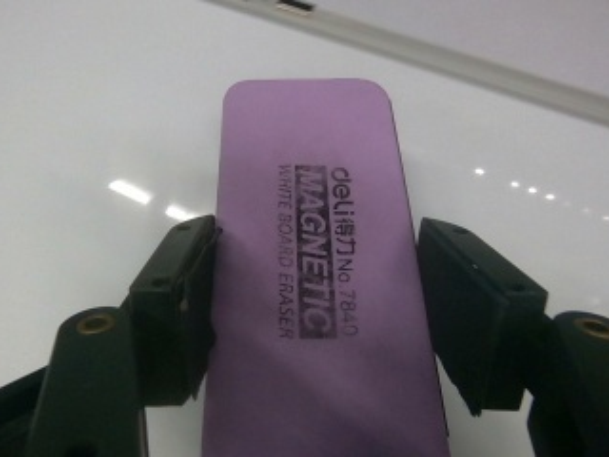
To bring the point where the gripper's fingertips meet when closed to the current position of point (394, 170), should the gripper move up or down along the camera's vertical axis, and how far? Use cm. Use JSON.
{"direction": "up", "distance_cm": 2.0}

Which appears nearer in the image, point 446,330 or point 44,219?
point 446,330

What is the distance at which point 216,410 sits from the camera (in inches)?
2.89

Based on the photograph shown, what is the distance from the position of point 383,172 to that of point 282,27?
138 mm

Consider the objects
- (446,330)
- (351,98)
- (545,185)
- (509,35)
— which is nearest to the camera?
(446,330)

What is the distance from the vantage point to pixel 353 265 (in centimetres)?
8.6

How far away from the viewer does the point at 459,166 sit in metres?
0.170

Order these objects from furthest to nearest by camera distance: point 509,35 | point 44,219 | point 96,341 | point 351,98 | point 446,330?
point 509,35, point 44,219, point 351,98, point 446,330, point 96,341

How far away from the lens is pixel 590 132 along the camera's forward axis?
0.603 feet

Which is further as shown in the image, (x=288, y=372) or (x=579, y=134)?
(x=579, y=134)

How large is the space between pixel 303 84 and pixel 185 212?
0.068m

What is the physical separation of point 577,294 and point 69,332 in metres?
0.157

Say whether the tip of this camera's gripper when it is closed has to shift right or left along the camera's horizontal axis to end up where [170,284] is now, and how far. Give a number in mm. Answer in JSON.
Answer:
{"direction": "left", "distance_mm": 22}

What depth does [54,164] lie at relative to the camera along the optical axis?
157mm

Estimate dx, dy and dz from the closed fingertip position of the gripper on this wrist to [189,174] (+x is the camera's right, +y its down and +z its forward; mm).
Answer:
(-46, -28, 46)

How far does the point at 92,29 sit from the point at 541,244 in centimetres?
21.9

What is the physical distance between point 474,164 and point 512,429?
0.316 feet

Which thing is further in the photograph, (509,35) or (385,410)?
(509,35)

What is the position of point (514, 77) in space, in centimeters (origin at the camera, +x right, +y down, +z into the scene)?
(9.6, -6.9, 19.5)

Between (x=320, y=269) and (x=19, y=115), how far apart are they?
0.523 feet

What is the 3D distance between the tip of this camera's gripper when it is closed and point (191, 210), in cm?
6.0

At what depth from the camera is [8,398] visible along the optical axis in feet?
0.188

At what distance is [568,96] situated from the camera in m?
0.191

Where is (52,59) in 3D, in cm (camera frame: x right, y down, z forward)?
(-11.7, -7.8, 18.3)

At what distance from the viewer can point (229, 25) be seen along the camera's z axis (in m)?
0.200

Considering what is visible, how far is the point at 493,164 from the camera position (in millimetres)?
172

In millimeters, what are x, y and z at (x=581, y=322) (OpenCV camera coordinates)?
(43, 15, 67)
